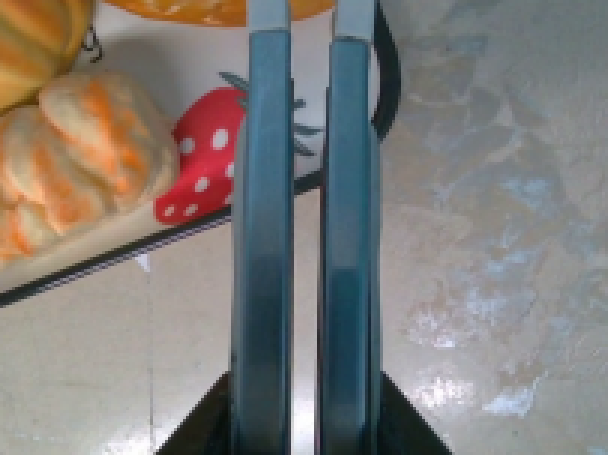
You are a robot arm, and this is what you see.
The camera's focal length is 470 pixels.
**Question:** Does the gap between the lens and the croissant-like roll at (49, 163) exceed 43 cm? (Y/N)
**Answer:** N

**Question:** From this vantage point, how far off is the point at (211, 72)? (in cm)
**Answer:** 21.7 cm

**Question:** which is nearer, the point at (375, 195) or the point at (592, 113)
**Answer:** the point at (375, 195)

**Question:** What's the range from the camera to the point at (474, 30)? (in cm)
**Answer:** 20.9 cm

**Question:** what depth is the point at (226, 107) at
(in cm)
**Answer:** 21.8 cm

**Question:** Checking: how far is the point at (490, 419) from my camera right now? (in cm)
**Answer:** 22.4 cm

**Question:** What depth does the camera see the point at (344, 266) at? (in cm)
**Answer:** 7.9 cm

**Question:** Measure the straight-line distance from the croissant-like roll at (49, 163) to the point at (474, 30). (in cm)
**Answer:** 19.0 cm

